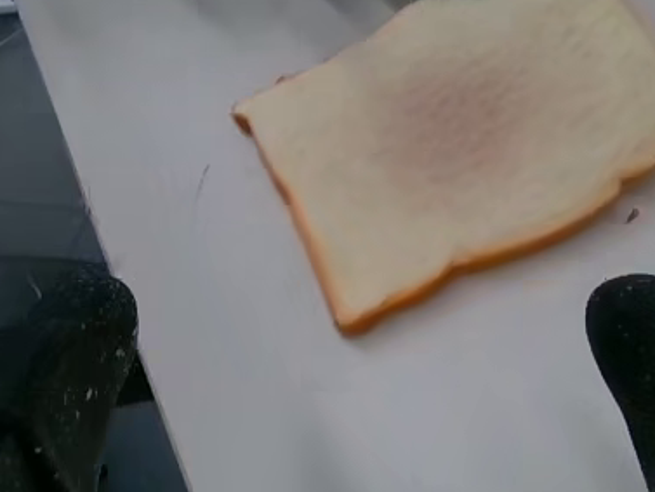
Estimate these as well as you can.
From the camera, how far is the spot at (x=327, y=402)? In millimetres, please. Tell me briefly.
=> Looks like 220 mm.
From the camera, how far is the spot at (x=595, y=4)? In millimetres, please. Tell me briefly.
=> I'd say 277 mm.
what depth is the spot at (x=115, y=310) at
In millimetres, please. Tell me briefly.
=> 92 mm, roughly.
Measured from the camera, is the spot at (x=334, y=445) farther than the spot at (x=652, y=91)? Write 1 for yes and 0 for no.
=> 0
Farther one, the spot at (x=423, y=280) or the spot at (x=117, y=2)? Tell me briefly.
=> Looks like the spot at (x=117, y=2).
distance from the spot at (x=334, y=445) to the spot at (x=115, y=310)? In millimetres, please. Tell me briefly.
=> That's roughly 136 mm.
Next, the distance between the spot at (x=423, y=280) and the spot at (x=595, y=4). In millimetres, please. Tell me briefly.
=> Around 140 mm, point to point.
